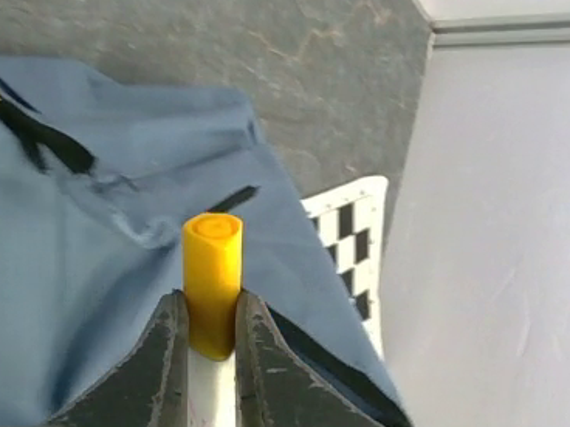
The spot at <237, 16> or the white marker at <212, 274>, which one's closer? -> the white marker at <212, 274>
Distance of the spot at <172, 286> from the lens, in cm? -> 26.2 cm
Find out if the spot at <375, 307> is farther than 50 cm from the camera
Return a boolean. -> true
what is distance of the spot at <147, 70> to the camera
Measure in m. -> 0.458 m
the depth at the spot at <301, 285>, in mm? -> 293 mm
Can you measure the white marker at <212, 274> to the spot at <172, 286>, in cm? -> 13.2 cm
